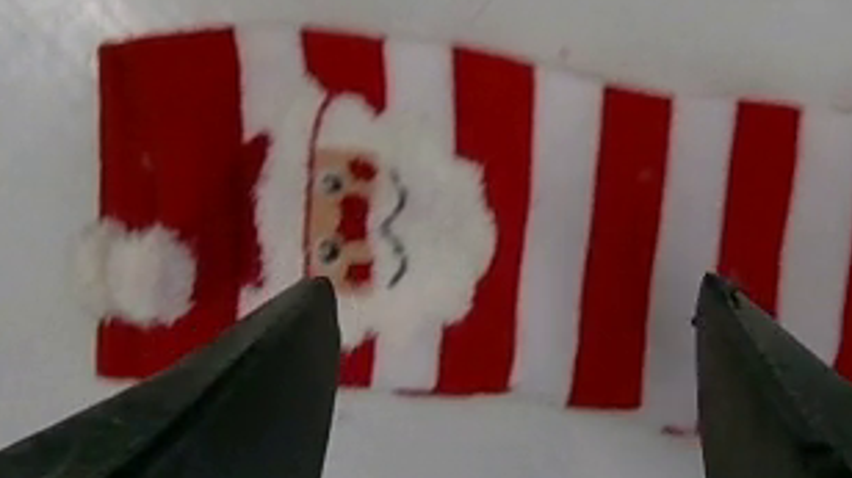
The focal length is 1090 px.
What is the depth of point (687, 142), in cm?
24.4
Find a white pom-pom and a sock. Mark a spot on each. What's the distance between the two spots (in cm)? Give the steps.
White pom-pom: pixel (136, 274), depth ≈ 23.2 cm
Sock: pixel (513, 219), depth ≈ 24.4 cm
Difference across the image ≈ 8.1 cm
Depth difference = 24.4 - 23.2 = 1.2 cm
Distance = √(difference across the image² + depth difference²) = √(8.1² + 1.2²) = 8.2 cm
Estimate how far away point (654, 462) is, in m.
0.268
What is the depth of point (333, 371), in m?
0.149
